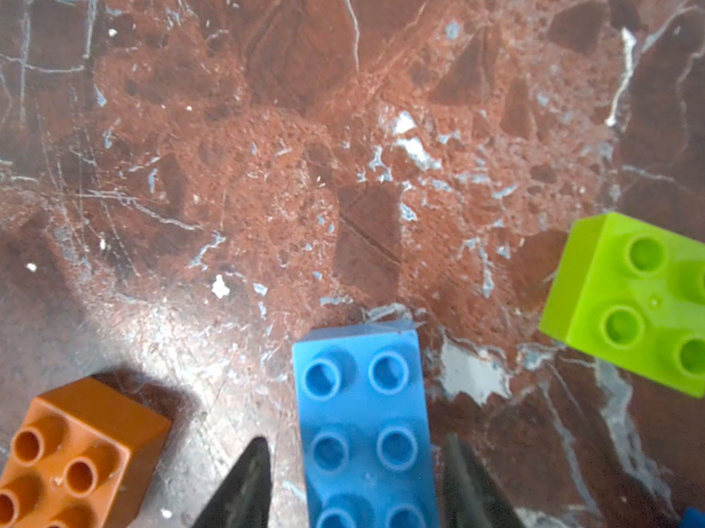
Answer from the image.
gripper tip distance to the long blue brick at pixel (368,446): 4 mm
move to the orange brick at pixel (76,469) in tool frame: 73 mm to the left, 9 mm down and 2 mm forward
